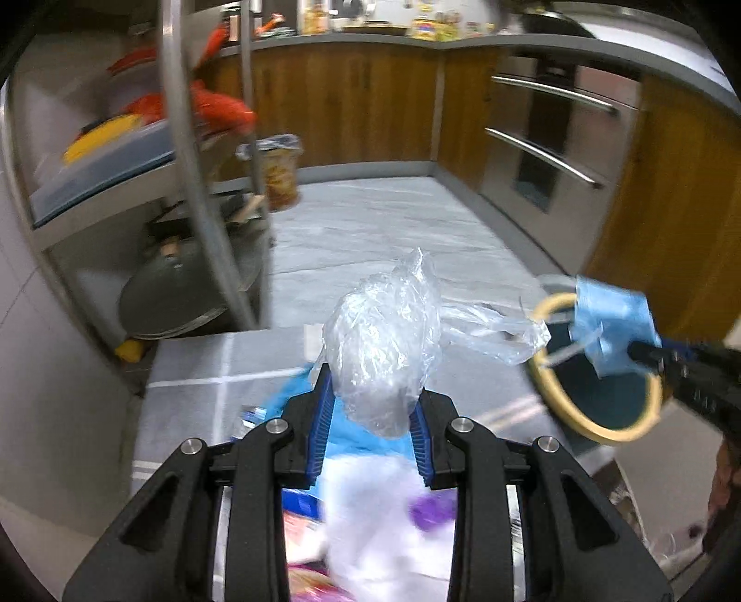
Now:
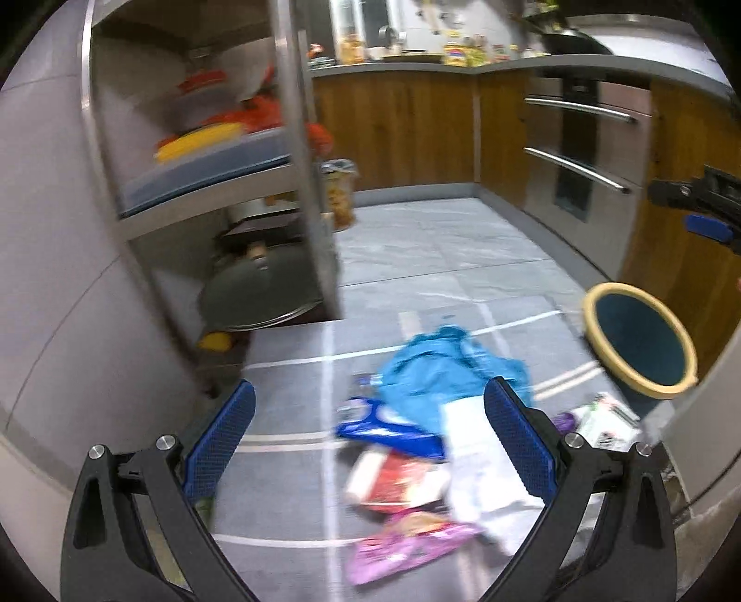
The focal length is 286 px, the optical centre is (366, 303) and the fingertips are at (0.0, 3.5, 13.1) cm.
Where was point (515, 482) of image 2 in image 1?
[403, 548]
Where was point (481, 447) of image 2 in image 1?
[364, 508]
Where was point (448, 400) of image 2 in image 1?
[337, 452]
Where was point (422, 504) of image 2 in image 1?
[301, 562]
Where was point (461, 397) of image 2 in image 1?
[355, 448]
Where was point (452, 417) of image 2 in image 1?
[332, 474]
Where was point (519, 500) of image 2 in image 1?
[409, 567]
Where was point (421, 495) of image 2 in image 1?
[299, 552]
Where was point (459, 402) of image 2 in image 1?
[344, 457]
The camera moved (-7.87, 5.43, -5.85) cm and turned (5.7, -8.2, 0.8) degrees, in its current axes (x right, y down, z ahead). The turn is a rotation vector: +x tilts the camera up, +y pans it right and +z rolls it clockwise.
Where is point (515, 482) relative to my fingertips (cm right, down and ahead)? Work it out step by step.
Same point in image 1: (403, 548)
Lens distortion: too large to triangulate
Depth by eye ≈ 21.3 cm
Right of the camera ≈ 14.8 cm
Down from the camera ≈ 17.7 cm
From the fingertips = (right, down, depth) - fingertips = (14.8, 17.7, 21.3) - (0.0, 3.5, 13.1) = (14.8, 14.2, 8.2) cm
Is that point where the fingertips would close? no
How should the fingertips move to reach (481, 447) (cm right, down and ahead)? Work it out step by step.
Same point in image 1: (364, 508)
Lens distortion: too large to triangulate
Depth by eye ≈ 22.2 cm
Right of the camera ≈ 10.5 cm
Down from the camera ≈ 13.2 cm
From the fingertips = (right, down, depth) - fingertips = (10.5, 13.2, 22.2) - (0.0, 3.5, 13.1) = (10.5, 9.7, 9.1) cm
Is that point where the fingertips would close? no
